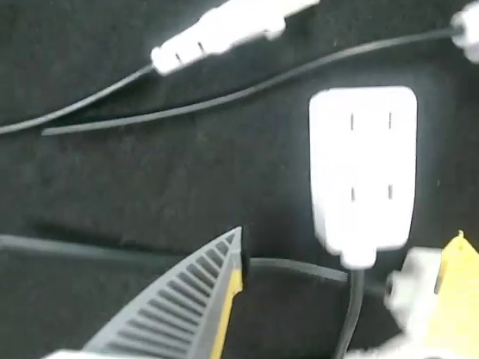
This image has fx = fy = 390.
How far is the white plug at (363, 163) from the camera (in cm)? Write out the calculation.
Actual size ≈ 5.7 cm
Edges: (363, 88), (363, 267)
Size in the image = 267 − 88 = 179 px
Distance = focal length × actual size ÷ size in the image = 390 × 5.7 ÷ 179 = 12.4 cm
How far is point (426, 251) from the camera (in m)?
0.148
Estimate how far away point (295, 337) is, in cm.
15.0
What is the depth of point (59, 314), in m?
0.135
